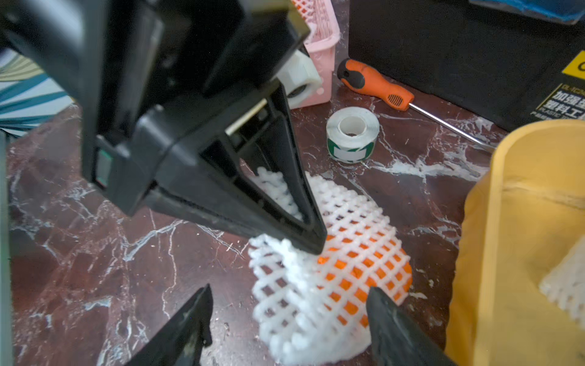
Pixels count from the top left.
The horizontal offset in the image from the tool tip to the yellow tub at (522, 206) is 7.9 inches to the right.
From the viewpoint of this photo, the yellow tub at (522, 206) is 6.9 inches away.
